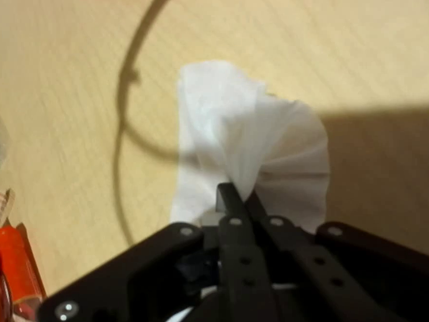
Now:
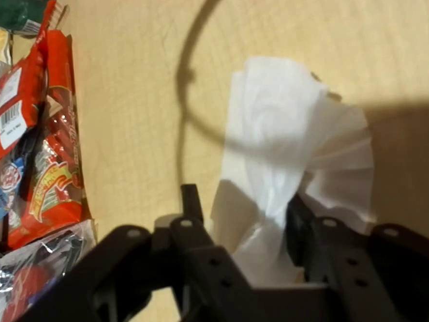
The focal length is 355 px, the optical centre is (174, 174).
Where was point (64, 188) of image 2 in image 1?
out of view
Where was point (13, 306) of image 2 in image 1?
out of view
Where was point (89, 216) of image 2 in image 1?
out of view
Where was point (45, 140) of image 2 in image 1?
out of view
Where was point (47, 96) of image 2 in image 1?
[13, 318]
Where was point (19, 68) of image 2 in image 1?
out of view
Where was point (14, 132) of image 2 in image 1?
out of view
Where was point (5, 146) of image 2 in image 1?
out of view
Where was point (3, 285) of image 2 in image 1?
out of view
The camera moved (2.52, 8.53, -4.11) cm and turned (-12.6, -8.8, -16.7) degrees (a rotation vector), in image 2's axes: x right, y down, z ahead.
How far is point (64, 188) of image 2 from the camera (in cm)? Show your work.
Match in image 1: out of view, so can't triangulate
Estimated depth ≈ 30.1 cm
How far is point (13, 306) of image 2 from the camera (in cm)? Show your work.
Match in image 1: out of view, so can't triangulate
Estimated depth ≈ 31.9 cm
